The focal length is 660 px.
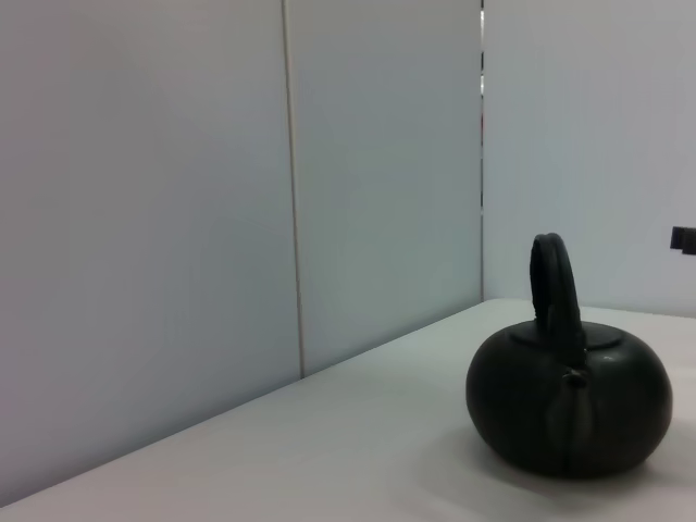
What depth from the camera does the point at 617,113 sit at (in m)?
0.798

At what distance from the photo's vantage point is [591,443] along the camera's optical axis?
15.55 inches

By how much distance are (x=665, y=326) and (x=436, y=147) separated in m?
0.332

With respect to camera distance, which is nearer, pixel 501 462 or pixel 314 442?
pixel 501 462

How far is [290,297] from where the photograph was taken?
0.630m

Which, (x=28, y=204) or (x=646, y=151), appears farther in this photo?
(x=646, y=151)

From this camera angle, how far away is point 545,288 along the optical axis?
16.95 inches

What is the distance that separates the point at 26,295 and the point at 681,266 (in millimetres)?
704

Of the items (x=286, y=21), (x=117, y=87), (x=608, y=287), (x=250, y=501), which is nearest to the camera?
(x=250, y=501)

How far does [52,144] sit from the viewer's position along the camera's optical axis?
443 mm

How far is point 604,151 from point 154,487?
644 millimetres

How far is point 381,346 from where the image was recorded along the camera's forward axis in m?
0.741

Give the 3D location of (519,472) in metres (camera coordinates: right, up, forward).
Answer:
(0.118, -0.138, 0.441)

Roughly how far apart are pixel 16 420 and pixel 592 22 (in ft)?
2.417

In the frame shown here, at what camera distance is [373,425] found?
0.528 metres

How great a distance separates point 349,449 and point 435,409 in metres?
0.099

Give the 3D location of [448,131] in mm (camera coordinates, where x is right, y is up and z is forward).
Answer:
(134, 165, 825)

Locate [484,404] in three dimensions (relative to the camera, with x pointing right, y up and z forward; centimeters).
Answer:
(9.3, -9.1, 42.9)

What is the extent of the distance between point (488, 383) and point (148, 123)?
12.09 inches

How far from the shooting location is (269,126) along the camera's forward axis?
1.930ft

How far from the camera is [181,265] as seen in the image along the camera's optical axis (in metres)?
0.529

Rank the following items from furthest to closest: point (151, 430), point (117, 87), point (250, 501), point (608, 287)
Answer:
point (608, 287), point (151, 430), point (117, 87), point (250, 501)

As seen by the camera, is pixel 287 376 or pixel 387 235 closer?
pixel 287 376
